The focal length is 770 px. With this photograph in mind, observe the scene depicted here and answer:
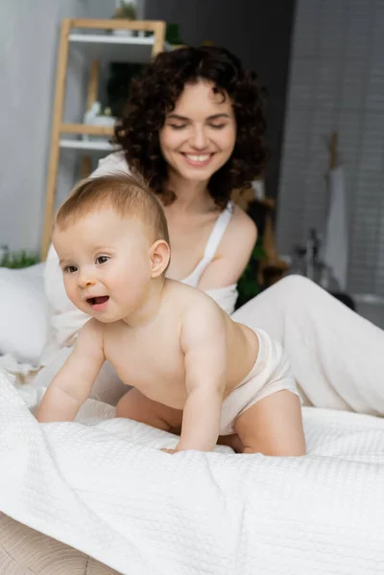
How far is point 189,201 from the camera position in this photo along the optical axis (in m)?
1.81

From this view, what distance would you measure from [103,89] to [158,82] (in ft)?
6.89

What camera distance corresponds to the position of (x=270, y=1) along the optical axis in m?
6.43

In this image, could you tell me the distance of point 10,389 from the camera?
1.02 meters

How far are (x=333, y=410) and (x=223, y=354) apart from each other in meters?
0.52

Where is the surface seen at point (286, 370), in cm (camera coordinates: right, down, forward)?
(16, 14, 131)

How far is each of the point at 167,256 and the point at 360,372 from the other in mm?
623

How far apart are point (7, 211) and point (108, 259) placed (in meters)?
1.76

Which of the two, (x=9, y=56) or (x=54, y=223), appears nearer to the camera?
(x=54, y=223)

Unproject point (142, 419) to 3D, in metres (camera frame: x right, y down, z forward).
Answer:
(-0.09, 0.23, 1.34)

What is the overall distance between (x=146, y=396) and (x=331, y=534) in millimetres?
539

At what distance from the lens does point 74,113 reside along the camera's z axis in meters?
3.48

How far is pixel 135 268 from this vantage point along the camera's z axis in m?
1.03

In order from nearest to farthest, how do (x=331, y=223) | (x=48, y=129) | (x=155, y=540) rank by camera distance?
(x=155, y=540) → (x=48, y=129) → (x=331, y=223)

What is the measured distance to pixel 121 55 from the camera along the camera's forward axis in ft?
11.2

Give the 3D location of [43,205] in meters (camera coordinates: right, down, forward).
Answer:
(-0.61, -0.34, 3.15)

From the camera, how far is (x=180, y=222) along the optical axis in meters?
1.79

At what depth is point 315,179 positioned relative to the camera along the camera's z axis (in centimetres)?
659

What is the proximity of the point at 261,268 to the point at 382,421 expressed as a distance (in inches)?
113

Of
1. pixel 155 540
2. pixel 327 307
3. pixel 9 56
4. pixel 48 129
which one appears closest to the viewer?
pixel 155 540

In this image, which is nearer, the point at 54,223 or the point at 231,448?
the point at 54,223

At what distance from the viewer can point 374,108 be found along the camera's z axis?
21.2 feet

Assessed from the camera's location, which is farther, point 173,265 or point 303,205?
point 303,205
